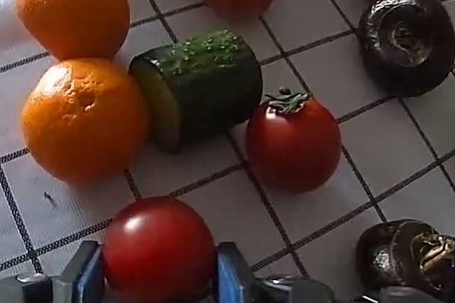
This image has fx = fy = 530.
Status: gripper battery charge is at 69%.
Question: How much jaw opening does the cucumber chunk at 200,87 require in mm? Reply in plain English.
Answer: From the image, the width of the cucumber chunk at 200,87 is estimated at 39 millimetres.

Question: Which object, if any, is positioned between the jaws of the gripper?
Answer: A red tomato

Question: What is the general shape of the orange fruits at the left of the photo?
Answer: Round, roughly spherical

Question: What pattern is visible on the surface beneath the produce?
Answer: The pale surface bears a grid of dark, crossing lines.

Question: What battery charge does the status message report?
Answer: 69%

